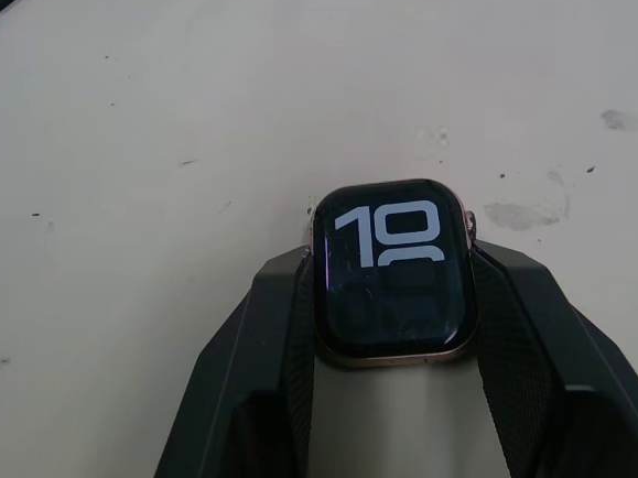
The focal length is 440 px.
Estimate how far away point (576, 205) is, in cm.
11.2
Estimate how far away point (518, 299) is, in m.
0.070
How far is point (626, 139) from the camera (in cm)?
12.4
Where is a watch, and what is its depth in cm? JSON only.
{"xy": [391, 241], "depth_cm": 9.5}
